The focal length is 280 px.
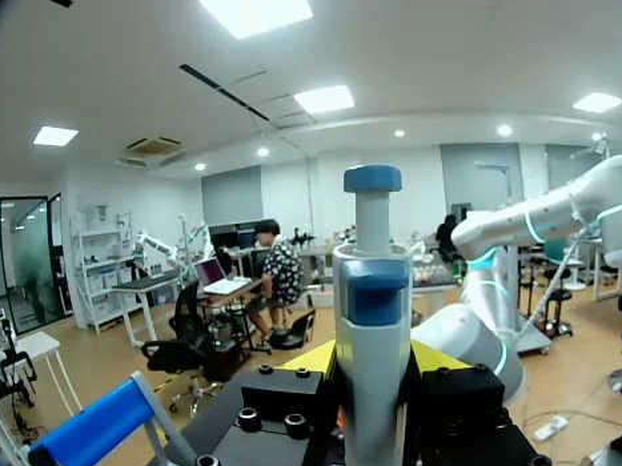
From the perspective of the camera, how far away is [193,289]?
1.772 metres

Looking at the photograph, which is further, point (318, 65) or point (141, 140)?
point (141, 140)

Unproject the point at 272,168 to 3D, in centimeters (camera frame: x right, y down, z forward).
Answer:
(-81.5, -130.0, 564.7)

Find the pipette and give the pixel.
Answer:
(372, 345)

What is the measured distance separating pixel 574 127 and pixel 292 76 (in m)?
4.482

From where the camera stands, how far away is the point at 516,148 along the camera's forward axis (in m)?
4.341

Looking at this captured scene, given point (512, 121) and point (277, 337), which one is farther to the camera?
point (512, 121)

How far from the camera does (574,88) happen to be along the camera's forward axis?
189.2 cm

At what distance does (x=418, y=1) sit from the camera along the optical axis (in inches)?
51.81

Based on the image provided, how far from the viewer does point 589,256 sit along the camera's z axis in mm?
2584

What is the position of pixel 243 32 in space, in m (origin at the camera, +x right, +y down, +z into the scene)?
(-0.557, -1.379, 1.583)

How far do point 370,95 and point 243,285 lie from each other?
8.108 feet

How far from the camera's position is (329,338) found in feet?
9.348

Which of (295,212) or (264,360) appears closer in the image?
(264,360)

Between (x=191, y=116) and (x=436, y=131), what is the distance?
3635 mm

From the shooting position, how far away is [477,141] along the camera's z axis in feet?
14.819

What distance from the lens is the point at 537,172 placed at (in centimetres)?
422.8

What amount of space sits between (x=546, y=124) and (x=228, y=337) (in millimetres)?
5354
